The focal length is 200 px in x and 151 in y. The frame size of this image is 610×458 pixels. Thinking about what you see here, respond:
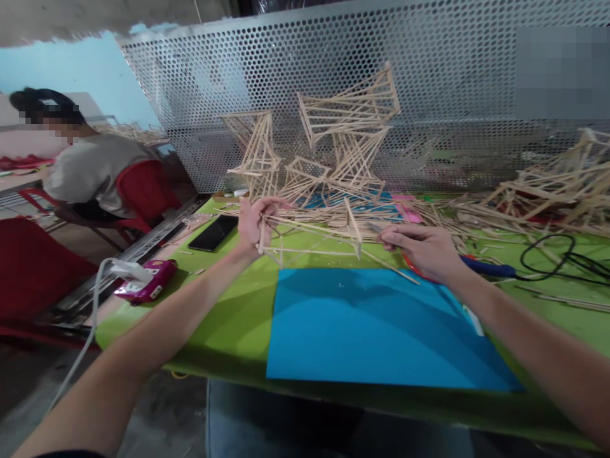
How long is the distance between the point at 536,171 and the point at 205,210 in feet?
2.961

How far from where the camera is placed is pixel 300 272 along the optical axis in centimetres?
39.8

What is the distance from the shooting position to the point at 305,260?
42.5cm

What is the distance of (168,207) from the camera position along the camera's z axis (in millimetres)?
1517

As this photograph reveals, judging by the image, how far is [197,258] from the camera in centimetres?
43.6

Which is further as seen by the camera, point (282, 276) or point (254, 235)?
point (282, 276)

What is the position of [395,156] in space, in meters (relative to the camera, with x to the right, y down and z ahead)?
(0.318, -0.341, 0.749)

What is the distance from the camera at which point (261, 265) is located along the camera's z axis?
1.362 feet

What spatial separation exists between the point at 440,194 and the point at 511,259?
332mm

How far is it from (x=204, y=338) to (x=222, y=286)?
0.103 meters

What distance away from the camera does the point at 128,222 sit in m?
1.244

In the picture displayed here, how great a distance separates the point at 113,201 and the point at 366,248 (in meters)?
1.455

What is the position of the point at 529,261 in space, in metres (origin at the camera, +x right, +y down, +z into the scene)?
(0.450, 0.086, 0.449)

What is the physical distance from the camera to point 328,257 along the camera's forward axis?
433mm

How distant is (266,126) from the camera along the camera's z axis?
45.9 cm

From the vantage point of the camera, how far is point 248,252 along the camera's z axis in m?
0.308

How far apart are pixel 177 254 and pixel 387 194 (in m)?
0.659

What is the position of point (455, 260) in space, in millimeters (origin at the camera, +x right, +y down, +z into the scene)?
(205, 58, 296)

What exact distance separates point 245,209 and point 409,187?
0.613m
